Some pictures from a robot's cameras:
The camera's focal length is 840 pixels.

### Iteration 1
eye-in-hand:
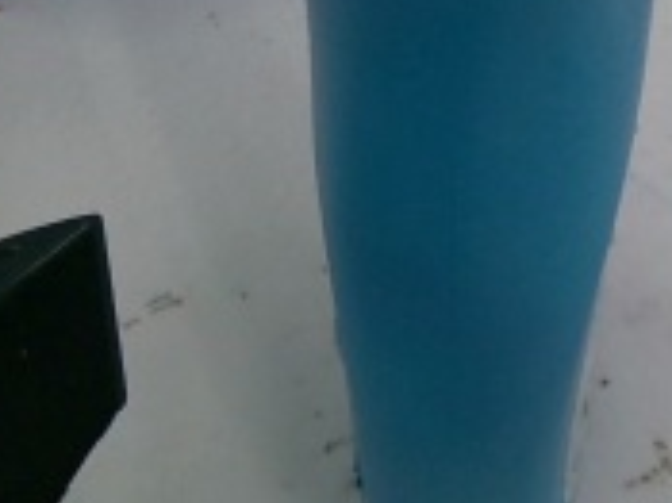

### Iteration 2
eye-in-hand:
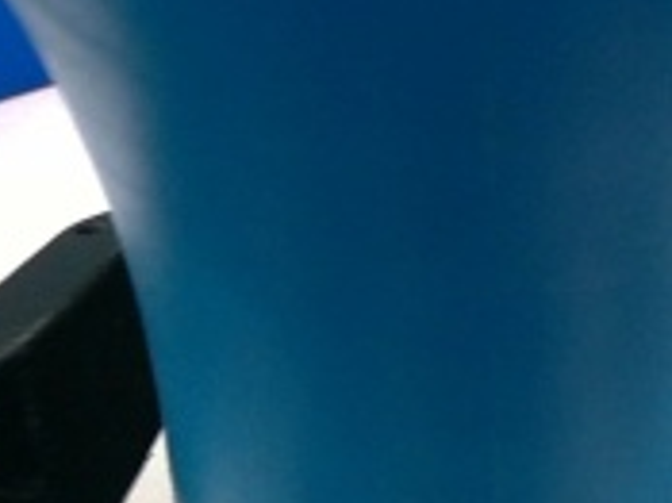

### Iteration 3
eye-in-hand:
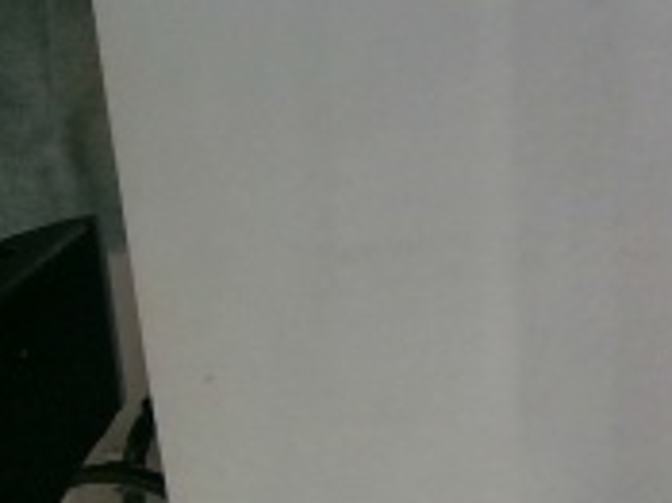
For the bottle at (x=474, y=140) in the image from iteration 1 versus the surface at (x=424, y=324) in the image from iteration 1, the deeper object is the surface at (x=424, y=324) in the image from iteration 1.
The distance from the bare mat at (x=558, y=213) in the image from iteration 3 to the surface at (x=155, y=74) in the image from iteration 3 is 4.6 inches.
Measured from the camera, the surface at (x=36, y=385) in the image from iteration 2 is 2.8 inches away.
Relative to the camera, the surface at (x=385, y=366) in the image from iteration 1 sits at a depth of 5.1 inches.
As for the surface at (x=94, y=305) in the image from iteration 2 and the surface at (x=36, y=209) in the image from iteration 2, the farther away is the surface at (x=36, y=209) in the image from iteration 2.
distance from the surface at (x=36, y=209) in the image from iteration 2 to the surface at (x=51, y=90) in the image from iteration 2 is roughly 3.1 inches
